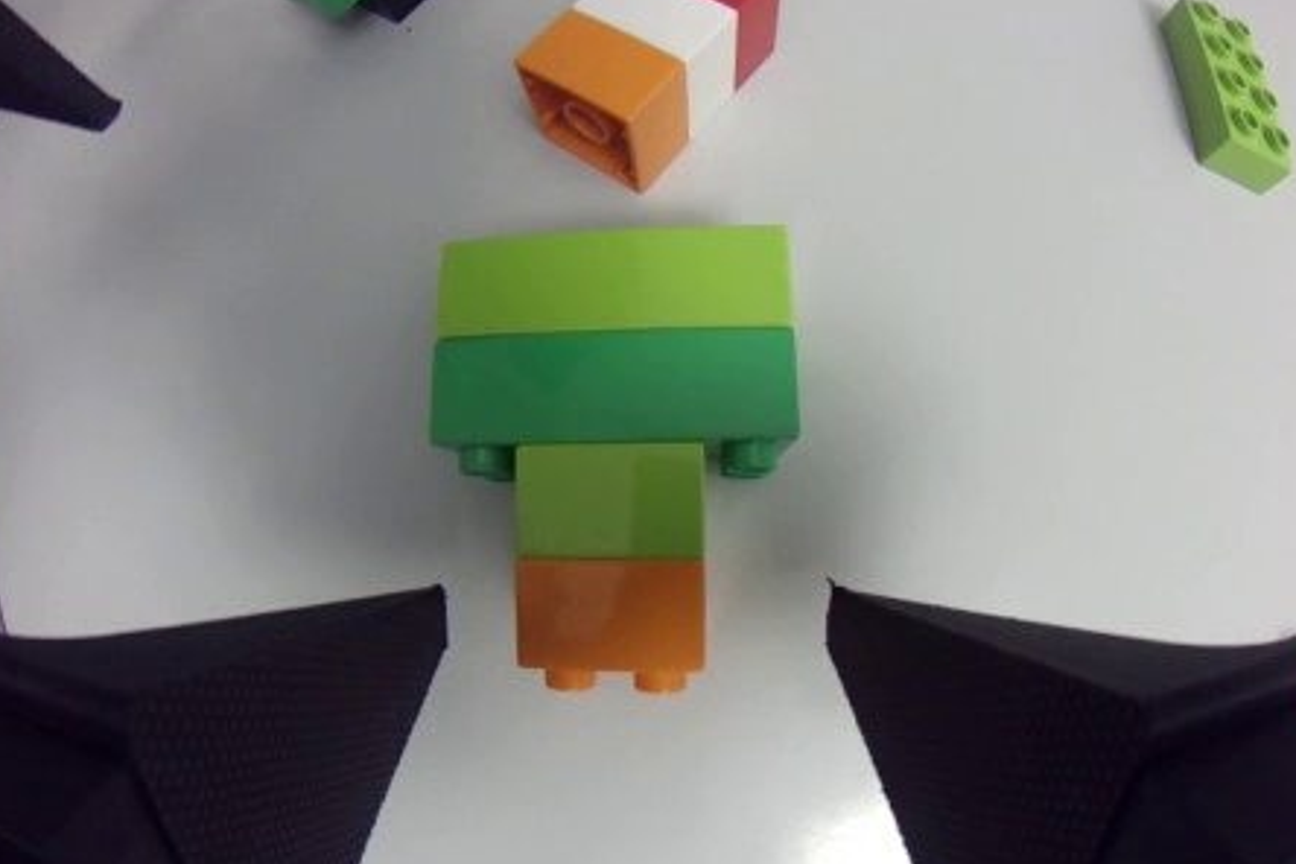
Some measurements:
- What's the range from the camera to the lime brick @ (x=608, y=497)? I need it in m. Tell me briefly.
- The range from the camera to the lime brick @ (x=608, y=497) is 0.108 meters.
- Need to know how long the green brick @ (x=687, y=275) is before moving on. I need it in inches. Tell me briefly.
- The physical length of the green brick @ (x=687, y=275) comes to roughly 2.4 inches.
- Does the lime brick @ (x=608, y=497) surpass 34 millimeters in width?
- No.
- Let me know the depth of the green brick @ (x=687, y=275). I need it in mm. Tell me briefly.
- The camera is separated from the green brick @ (x=687, y=275) by 111 millimeters.
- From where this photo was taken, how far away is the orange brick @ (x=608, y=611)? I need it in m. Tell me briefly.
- The orange brick @ (x=608, y=611) is at a depth of 0.105 meters.
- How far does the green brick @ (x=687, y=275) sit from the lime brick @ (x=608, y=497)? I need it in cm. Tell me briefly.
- Measured point to point, the lime brick @ (x=608, y=497) and the green brick @ (x=687, y=275) are 4.0 centimeters apart.
